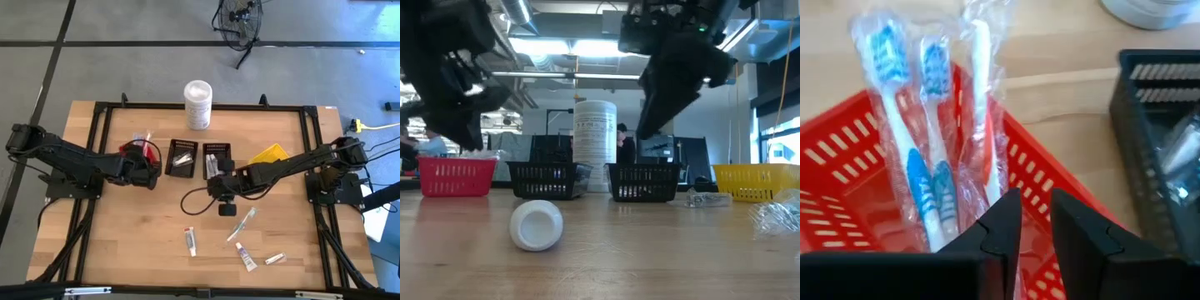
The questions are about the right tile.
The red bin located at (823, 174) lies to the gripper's left.
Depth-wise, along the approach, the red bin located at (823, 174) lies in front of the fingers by 4.5 centimeters.
